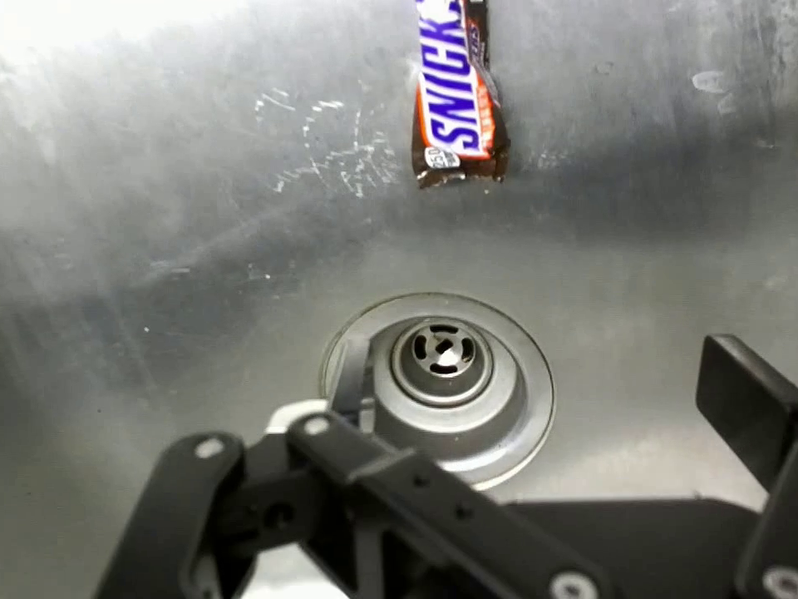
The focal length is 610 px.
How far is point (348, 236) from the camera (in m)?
0.265
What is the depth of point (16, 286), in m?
0.278
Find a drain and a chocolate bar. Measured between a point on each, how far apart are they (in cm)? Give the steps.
Drain: pixel (459, 392), depth ~ 33.4 cm
Chocolate bar: pixel (459, 126), depth ~ 21.5 cm
Difference in the image plane ~ 11.4 cm
Depth difference = 33.4 - 21.5 = 11.9 cm
Total distance = sqrt(difference in the image plane**2 + depth difference**2) = sqrt(11.4**2 + 11.9**2) = 16.5 cm
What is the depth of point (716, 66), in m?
0.223
